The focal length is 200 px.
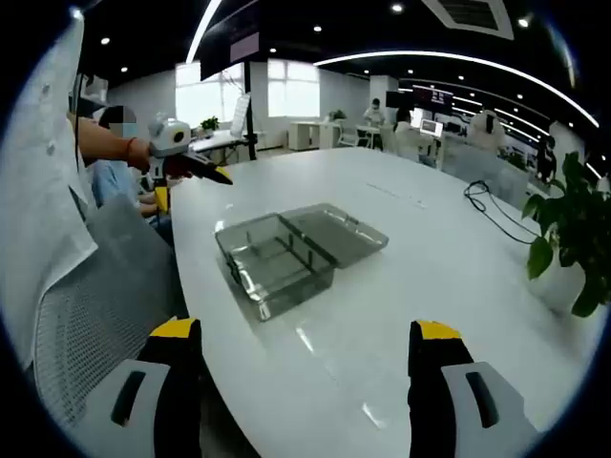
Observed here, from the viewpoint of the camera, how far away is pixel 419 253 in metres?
0.327

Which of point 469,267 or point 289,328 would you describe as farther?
point 469,267

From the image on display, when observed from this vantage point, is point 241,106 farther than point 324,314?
Yes

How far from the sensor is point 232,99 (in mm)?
3854

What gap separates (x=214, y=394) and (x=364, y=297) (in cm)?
22.1

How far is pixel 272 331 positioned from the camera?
212 mm

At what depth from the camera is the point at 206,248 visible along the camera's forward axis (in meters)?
0.340

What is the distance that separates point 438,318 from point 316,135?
5.043 meters

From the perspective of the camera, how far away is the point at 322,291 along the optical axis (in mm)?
263

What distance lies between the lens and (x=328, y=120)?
3.942 meters

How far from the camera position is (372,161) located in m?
0.909

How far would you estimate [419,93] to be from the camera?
6.259 ft

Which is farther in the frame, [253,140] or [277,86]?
[277,86]

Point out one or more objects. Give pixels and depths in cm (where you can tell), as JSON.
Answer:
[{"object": "box", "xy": [287, 252], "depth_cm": 33.3}, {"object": "mesh chair", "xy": [106, 287]}]

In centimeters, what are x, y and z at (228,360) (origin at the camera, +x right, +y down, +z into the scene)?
(-8.4, 13.7, 17.6)

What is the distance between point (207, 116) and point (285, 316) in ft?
16.691

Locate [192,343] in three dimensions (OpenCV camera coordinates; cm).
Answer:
(-5.5, 5.4, 7.6)

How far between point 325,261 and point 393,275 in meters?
0.115
